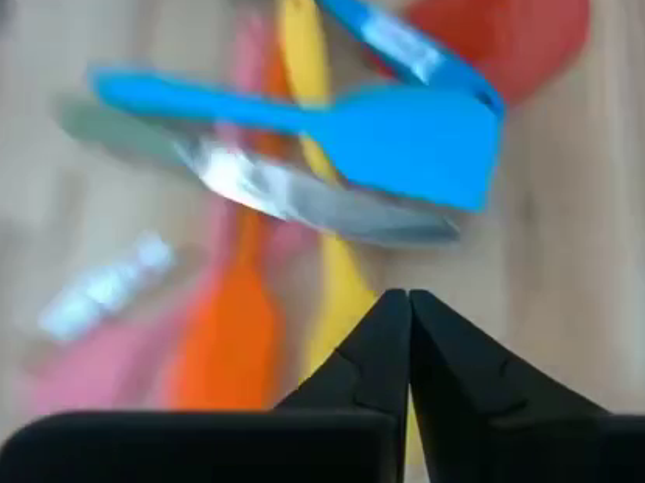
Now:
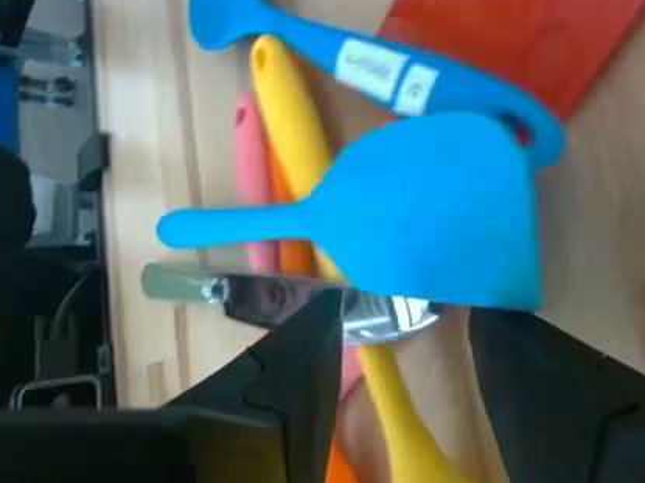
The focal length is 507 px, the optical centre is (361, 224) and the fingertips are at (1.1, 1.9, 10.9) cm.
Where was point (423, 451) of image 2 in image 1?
[361, 283]
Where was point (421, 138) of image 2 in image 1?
[432, 102]
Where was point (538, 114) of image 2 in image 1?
[501, 102]
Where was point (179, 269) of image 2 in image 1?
[129, 120]
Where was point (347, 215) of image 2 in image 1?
[359, 131]
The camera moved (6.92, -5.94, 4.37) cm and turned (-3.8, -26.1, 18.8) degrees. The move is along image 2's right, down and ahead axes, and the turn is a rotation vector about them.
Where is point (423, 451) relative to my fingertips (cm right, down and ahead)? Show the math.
Match in image 1: (361, 283)
Lens distortion: small
Corrected for the turn = (361, 283) rotated by (3.8, 26.1, -18.8) degrees = (621, 210)
Parallax in y = 210 - 451 = -241 px
Pixels from centre = 210 - 224 = -14 px
Depth = (focal length * move down - pixels from centre * move ahead) / parallax = (507 * (-5.94) - (-14) * 4.37) / (-241) = (-3011.58 - (-61.18)) / (-241) = -2950.4 / (-241) = 12.2 cm
Right of the camera = (x - centre x) * depth / focal length = (423 - 361) * 12.2 / 507 = 1.5 cm
Down from the camera = (y - centre y) * depth / focal length = (451 - 224) * 12.2 / 507 = 5.5 cm
Offset = (right, down, depth) - fingertips = (1.5, 5.5, 12.2) - (1.1, 1.9, 10.9) = (0.4, 3.6, 1.3) cm
Is that point where the fingertips would close? no
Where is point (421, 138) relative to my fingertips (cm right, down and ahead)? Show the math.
Match in image 1: (432, 102)
Lens distortion: small
Corrected for the turn = (432, 102) rotated by (3.8, 26.1, -18.8) degrees = (640, -21)
Parallax in x = 640 - 421 = 219 px
Pixels from centre = 640 - 361 = 279 px
Depth = (focal length * move right - pixels from centre * move ahead) / parallax = (507 * 6.92 - 279 * 4.37) / 219 = (3508.44 - 1219.23) / 219 = 2289.21 / 219 = 10.5 cm
Right of the camera = (x - centre x) * depth / focal length = (421 - 361) * 10.5 / 507 = 1.2 cm
Down from the camera = (y - centre y) * depth / focal length = (138 - 224) * 10.5 / 507 = -1.8 cm
Offset = (right, down, depth) - fingertips = (1.2, -1.8, 10.5) - (1.1, 1.9, 10.9) = (0.1, -3.7, -0.4) cm
Is that point where the fingertips would close? no
